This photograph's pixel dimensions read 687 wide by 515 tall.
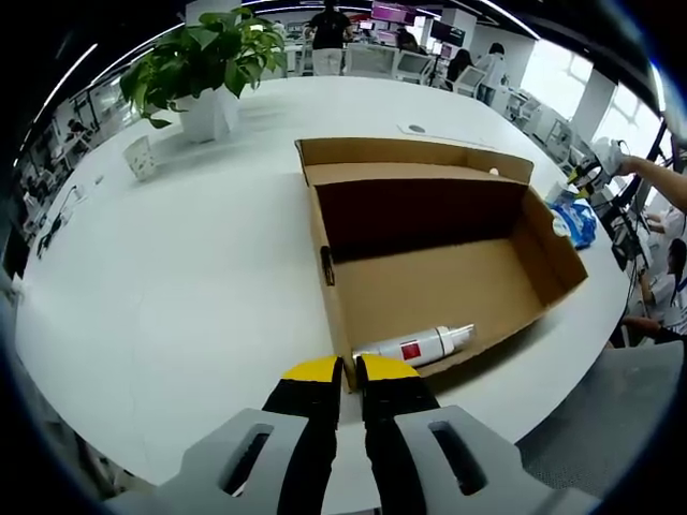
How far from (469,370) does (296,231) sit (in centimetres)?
24.7

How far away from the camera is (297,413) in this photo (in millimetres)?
63

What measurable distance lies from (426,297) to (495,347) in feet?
0.336

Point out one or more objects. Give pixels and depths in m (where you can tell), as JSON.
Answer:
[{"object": "white bottle", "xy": [415, 343], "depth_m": 0.170}, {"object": "shoe box", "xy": [430, 241], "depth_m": 0.267}, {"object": "potted plant", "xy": [204, 64]}]

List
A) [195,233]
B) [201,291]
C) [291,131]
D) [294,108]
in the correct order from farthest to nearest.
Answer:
[294,108] > [291,131] > [195,233] > [201,291]

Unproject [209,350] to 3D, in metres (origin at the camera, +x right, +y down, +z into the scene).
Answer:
(-0.137, 0.093, 0.175)

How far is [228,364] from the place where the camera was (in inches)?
6.75

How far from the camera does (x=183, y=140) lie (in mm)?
400

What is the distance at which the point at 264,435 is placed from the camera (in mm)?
50

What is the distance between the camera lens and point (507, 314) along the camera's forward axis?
21.9cm

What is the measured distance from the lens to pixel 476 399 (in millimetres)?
167

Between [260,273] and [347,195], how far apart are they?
12.2cm

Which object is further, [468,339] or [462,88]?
[462,88]

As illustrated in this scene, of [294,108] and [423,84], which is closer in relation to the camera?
[294,108]

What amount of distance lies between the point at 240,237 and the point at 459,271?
26.5 cm

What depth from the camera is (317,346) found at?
19.3 centimetres

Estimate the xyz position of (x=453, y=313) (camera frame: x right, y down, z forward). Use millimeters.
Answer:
(109, 63, 217)

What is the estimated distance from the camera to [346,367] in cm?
10.4
